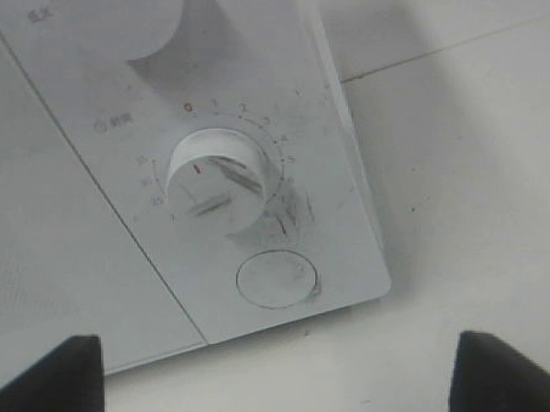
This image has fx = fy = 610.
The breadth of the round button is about 0.036 m.
